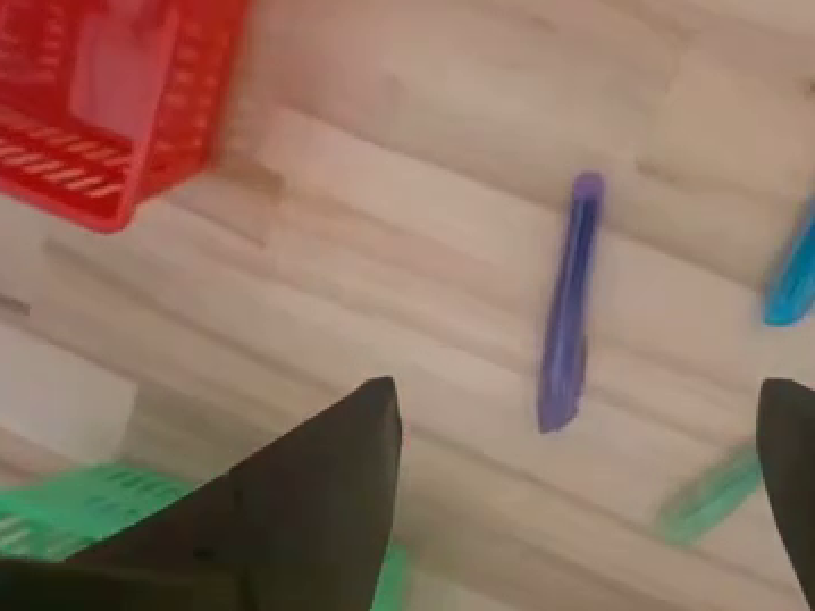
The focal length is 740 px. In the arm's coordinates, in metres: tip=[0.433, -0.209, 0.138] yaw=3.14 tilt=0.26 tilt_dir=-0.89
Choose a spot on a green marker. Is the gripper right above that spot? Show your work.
Green marker: at (716, 491)
Going straight down, the gripper lands at: (615, 275)
Offset right in the picture: about 0.037 m
Offset up in the picture: about -0.076 m
Picture right, in the arm's axes = (cos(yaw), sin(yaw)) = (cos(3.14), sin(3.14)) = (-1.000, 0.002)
Picture up, in the arm's axes = (-sin(yaw), cos(yaw)) = (-0.002, -1.000)
Move = offset right * picture right + offset up * picture up = 0.037 * (-1.000, 0.002) + (-0.076) * (-0.002, -1.000) = (-0.037, 0.076) m
New position = tip + move = (0.433, -0.209) + (-0.037, 0.076) = (0.396, -0.133) m
Length of the move = sqrt((-0.037)^2 + 0.076^2) = 0.085 m
Lined up (within 0.02 m)? 0.085 >= 0.02, so no
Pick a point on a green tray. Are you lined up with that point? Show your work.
Green tray: at (53, 516)
Going straight down, the gripper lands at: (615, 275)
Offset right in the picture: about -0.176 m
Offset up in the picture: about -0.076 m
Picture right, in the arm's axes = (cos(yaw), sin(yaw)) = (cos(3.14), sin(3.14)) = (-1.000, 0.002)
Picture up, in the arm's axes = (-sin(yaw), cos(yaw)) = (-0.002, -1.000)
Move = offset right * picture right + offset up * picture up = -0.176 * (-1.000, 0.002) + (-0.076) * (-0.002, -1.000) = (0.176, 0.076) m
New position = tip + move = (0.433, -0.209) + (0.176, 0.076) = (0.609, -0.133) m
Length of the move = sqrt(0.176^2 + 0.076^2) = 0.192 m
Lined up (within 0.02 m)? 0.192 >= 0.02, so no
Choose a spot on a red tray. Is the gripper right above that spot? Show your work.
Red tray: at (32, 21)
Going straight down, the gripper lands at: (615, 275)
Offset right in the picture: about -0.204 m
Offset up in the picture: about 0.087 m
Picture right, in the arm's axes = (cos(yaw), sin(yaw)) = (cos(3.14), sin(3.14)) = (-1.000, 0.002)
Picture up, in the arm's axes = (-sin(yaw), cos(yaw)) = (-0.002, -1.000)
Move = offset right * picture right + offset up * picture up = -0.204 * (-1.000, 0.002) + 0.087 * (-0.002, -1.000) = (0.204, -0.087) m
New position = tip + move = (0.433, -0.209) + (0.204, -0.087) = (0.637, -0.296) m
Length of the move = sqrt(0.204^2 + (-0.087)^2) = 0.222 m
Lined up (within 0.02 m)? 0.222 >= 0.02, so no
